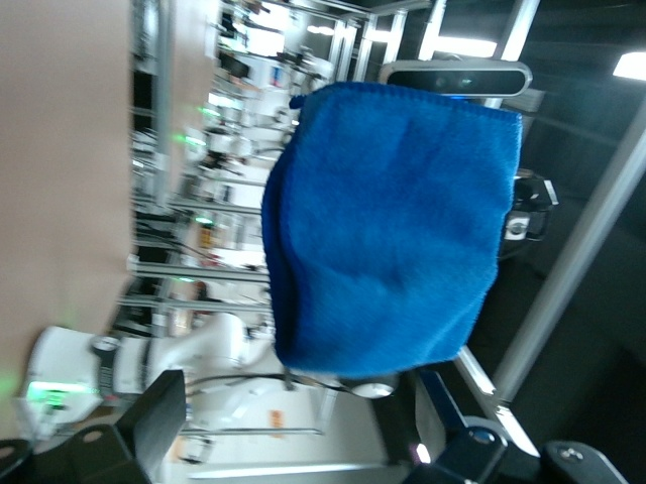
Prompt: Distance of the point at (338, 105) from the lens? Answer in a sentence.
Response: The camera is 0.138 meters from the point at (338, 105).

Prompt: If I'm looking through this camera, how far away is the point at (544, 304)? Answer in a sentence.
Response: It's roughly 1.008 meters from the lens.

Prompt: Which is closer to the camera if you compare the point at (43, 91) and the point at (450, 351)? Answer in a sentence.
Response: The point at (450, 351) is closer.

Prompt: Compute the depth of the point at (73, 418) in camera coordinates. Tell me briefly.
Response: Depth: 0.774 meters.

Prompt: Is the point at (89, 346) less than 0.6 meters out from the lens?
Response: No

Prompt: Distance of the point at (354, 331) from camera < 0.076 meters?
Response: No

